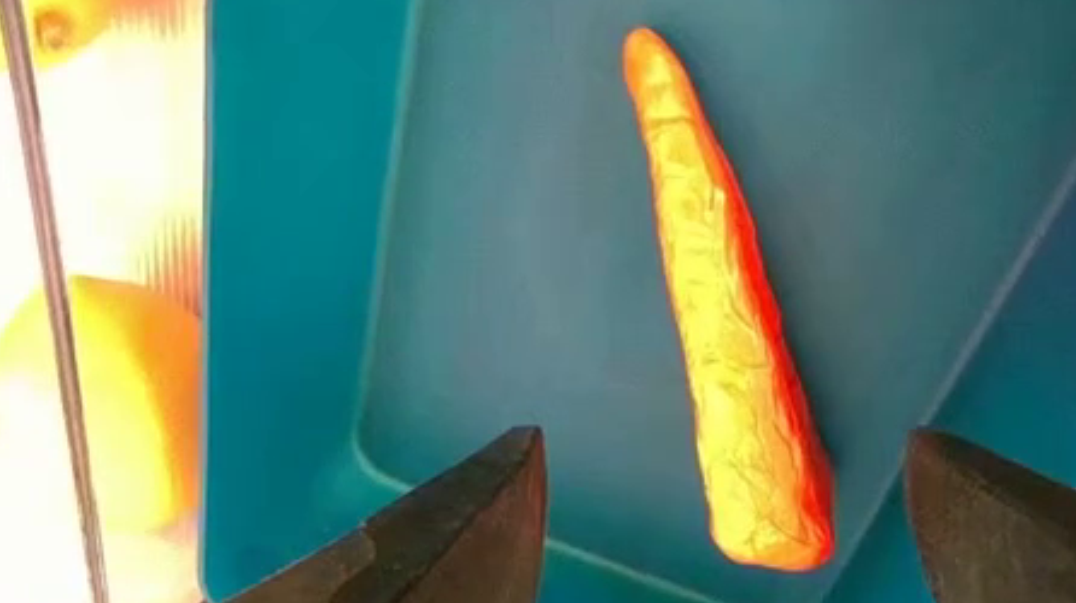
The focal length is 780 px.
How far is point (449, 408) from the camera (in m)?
0.256
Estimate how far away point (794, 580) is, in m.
0.259
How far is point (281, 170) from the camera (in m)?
0.173
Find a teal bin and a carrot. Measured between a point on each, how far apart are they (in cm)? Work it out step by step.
Teal bin: at (1045, 83), depth ≈ 18.2 cm
Carrot: at (756, 440), depth ≈ 20.2 cm
Gap in the image plane ≈ 10.8 cm
Depth gap = 20.2 − 18.2 = 2.0 cm
Straight-line distance = √(gap in the image plane² + depth gap²) = √(10.8² + 2.0²) = 11.0 cm
